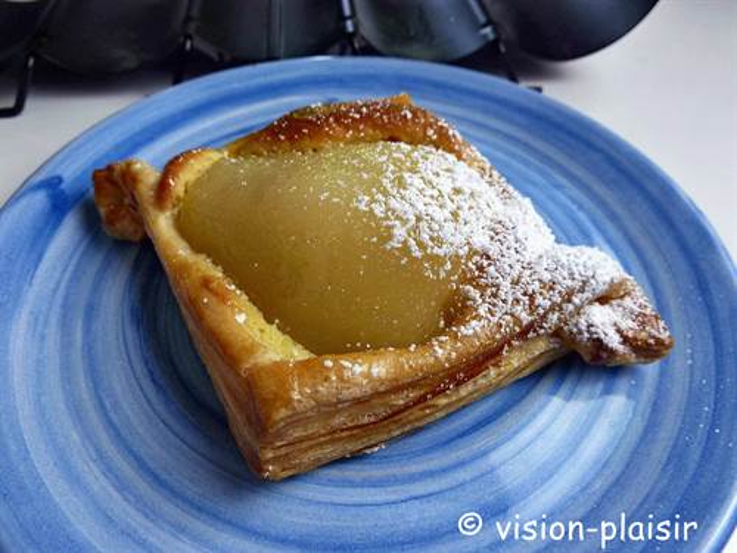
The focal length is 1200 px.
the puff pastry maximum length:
0.140 meters.
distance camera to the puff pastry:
0.277 meters.
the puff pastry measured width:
0.087 meters.
